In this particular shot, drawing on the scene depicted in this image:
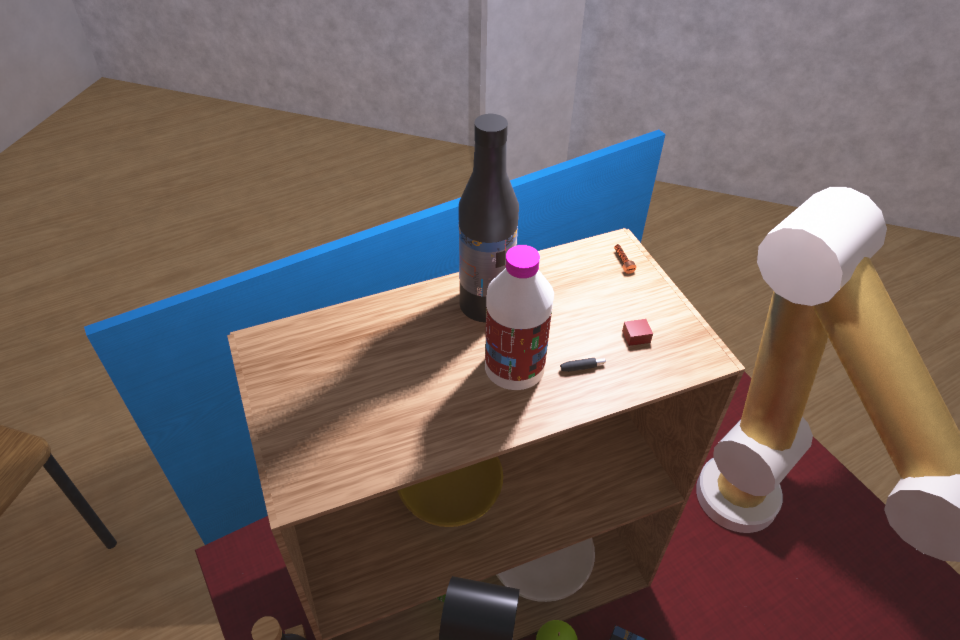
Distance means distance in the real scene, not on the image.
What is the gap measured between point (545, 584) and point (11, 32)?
3.305m

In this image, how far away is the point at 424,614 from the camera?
1.116m

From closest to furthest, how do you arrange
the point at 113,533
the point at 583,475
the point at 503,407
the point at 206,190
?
1. the point at 503,407
2. the point at 583,475
3. the point at 113,533
4. the point at 206,190

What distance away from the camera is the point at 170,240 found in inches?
110.67

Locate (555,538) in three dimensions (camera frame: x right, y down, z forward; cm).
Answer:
(9.5, 27.4, 91.8)

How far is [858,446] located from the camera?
2209 millimetres

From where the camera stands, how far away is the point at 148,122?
3373 mm

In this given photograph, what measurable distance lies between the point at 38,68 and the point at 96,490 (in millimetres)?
2203

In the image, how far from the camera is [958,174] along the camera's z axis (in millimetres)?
2715

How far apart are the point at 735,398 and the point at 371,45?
2.311m

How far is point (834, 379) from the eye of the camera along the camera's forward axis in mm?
2385

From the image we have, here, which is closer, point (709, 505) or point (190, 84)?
point (709, 505)

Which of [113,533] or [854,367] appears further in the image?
[113,533]

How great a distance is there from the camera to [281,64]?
327.5cm

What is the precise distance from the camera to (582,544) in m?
1.175

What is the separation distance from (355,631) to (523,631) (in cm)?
25.2

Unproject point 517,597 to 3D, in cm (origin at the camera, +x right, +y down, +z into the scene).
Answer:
(3.2, 23.7, 62.5)
